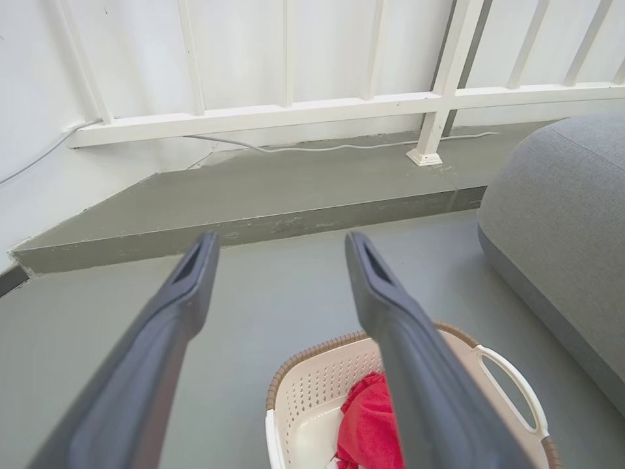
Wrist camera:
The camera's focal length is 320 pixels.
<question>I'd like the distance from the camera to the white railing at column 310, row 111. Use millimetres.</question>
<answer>From where the picture was taken, the white railing at column 310, row 111 is about 707 millimetres away.</answer>
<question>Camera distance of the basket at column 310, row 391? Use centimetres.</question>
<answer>The z-distance from the camera to the basket at column 310, row 391 is 44.9 centimetres.</answer>
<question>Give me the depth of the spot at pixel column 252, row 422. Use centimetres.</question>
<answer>The estimated depth of the spot at pixel column 252, row 422 from the camera is 47.2 centimetres.</answer>
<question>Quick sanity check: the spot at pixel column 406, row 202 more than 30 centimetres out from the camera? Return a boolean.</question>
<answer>True</answer>
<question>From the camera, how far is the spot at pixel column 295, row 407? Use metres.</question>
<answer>The distance between the lens and the spot at pixel column 295, row 407 is 0.430 metres.</answer>
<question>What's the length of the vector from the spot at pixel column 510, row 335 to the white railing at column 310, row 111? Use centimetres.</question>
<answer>The straight-line distance between the spot at pixel column 510, row 335 and the white railing at column 310, row 111 is 58.8 centimetres.</answer>
